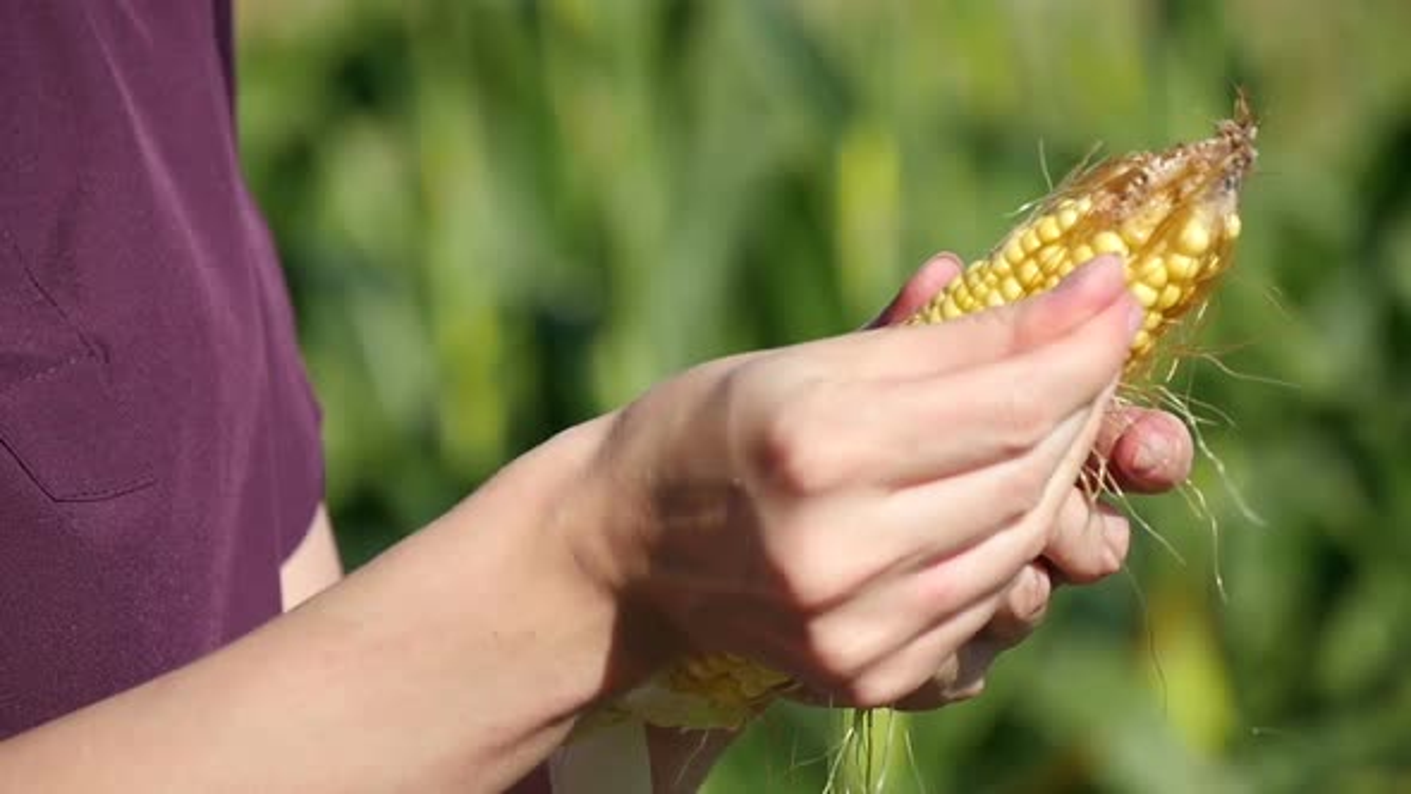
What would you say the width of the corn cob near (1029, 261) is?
4.5 centimeters

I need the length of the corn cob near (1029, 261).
19.5 centimeters

